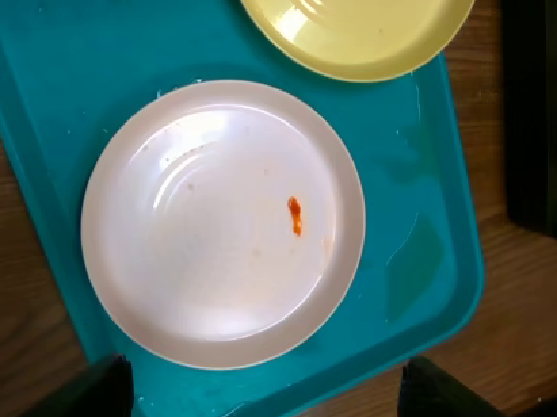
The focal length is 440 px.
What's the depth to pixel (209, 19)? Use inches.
Approximately 11.2 inches
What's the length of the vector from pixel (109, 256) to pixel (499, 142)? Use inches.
Approximately 12.9 inches
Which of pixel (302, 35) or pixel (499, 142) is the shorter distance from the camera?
Pixel (302, 35)
